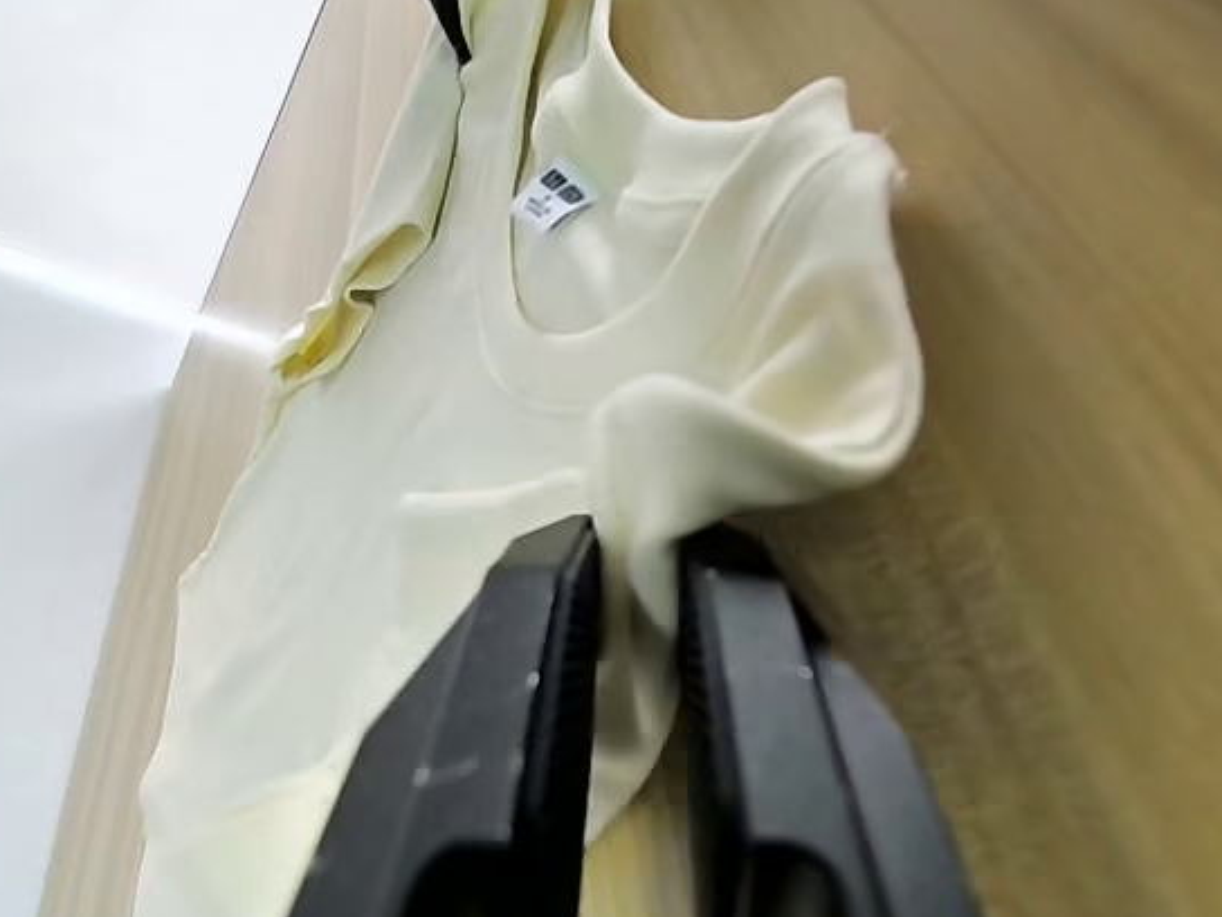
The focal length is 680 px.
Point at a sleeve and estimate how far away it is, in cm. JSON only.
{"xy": [394, 230], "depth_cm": 26.4}
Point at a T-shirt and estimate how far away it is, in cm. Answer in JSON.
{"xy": [733, 223], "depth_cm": 10.8}
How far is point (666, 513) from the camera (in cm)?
8.4
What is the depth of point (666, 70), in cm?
17.7
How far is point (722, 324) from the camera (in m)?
0.108
